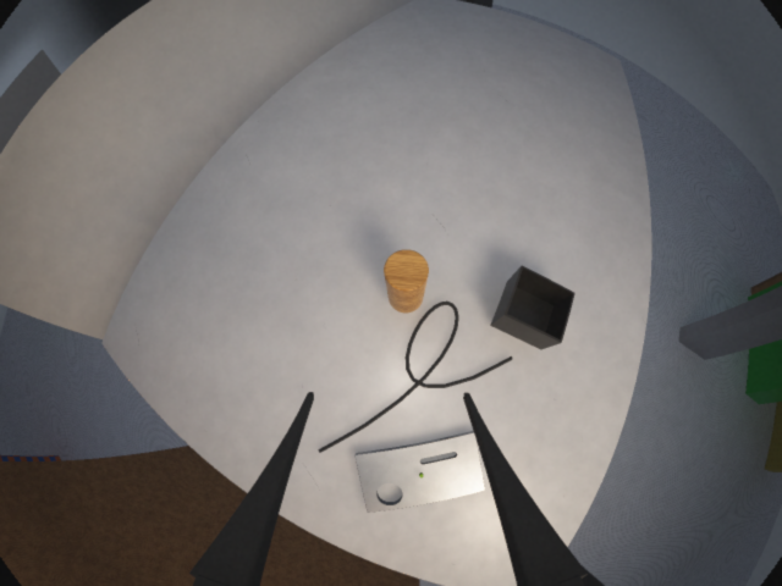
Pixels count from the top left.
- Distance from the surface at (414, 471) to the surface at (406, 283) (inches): 7.4
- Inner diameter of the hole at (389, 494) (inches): 1.0
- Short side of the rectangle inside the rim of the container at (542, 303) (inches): 2.1
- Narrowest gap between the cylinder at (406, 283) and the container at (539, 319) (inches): 3.2
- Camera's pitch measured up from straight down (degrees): 18
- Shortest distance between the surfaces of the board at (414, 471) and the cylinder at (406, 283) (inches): 5.5
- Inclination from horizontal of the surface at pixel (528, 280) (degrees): 90
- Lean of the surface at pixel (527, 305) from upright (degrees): 90
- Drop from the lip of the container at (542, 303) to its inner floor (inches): 1.8
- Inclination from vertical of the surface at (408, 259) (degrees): 90
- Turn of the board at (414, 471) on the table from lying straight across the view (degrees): 10
